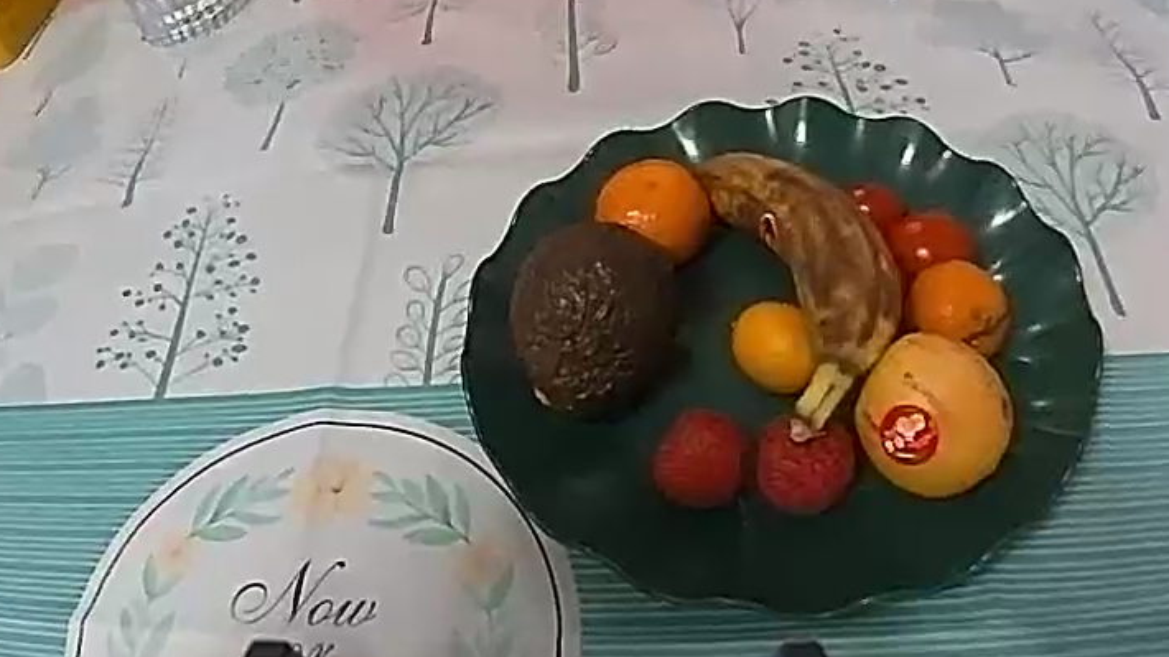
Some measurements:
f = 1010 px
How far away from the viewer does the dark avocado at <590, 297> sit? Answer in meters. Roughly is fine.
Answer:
0.35 m
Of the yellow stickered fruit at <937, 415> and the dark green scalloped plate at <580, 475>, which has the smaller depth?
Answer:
the yellow stickered fruit
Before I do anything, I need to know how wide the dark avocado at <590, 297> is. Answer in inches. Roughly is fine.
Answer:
2 in
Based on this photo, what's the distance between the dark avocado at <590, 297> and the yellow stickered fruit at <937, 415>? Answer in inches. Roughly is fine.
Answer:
5 in
